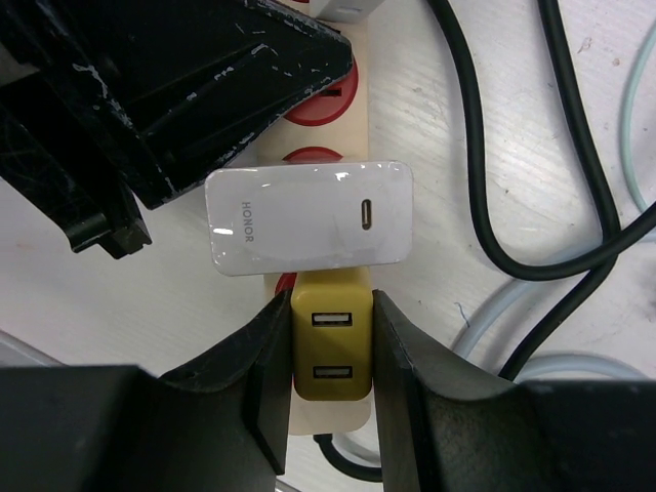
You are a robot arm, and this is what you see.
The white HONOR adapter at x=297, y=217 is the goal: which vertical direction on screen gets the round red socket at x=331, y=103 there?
Down.
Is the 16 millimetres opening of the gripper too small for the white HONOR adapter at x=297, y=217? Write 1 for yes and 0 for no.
1
